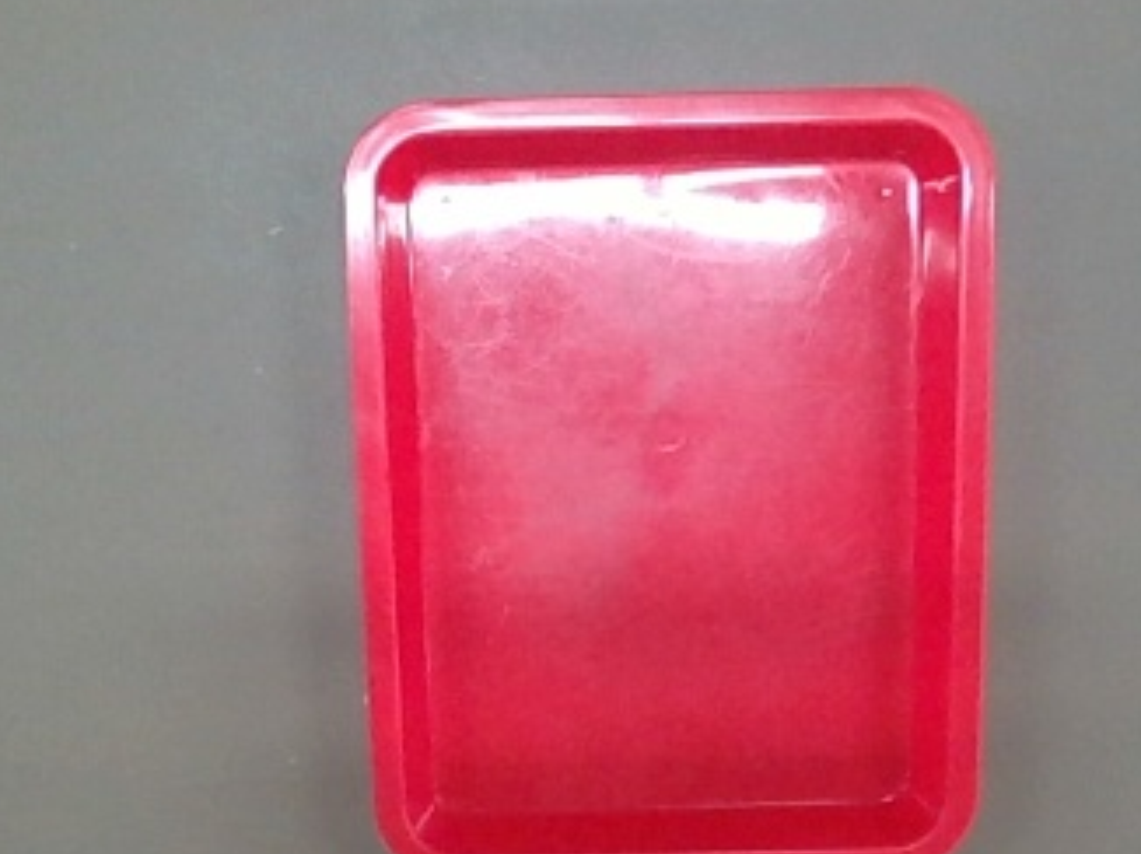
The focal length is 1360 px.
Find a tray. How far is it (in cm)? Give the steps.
Position in the image: (670, 488)
Endpoints: (359, 497), (989, 478)
Apparent size = √((989 − 359)² + (497 − 478)²) = 630 px
Physical size ≈ 26.4 cm
Depth = focal length × physical size / apparent size = 1360 × 26.4 / 630 = 57.0 cm
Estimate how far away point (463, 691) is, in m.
0.611
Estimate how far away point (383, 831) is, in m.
0.595
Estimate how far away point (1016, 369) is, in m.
0.584
